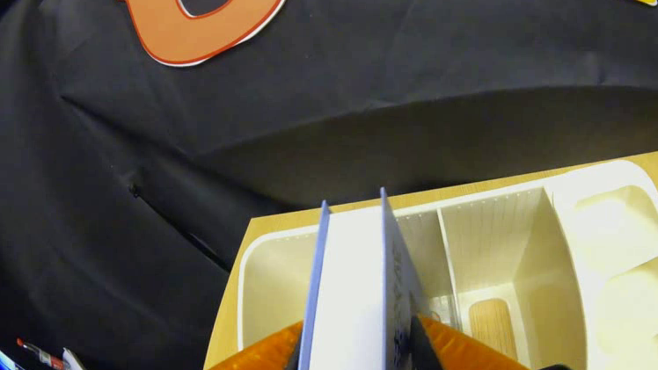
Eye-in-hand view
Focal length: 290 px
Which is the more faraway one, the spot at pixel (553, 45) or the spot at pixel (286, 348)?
The spot at pixel (553, 45).
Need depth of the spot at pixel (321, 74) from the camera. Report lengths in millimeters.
330 millimetres.
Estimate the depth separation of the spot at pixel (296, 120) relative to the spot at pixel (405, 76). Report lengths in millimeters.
76 millimetres.
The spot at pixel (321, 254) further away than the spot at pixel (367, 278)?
Yes.
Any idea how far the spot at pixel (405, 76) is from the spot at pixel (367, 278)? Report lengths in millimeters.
291 millimetres.
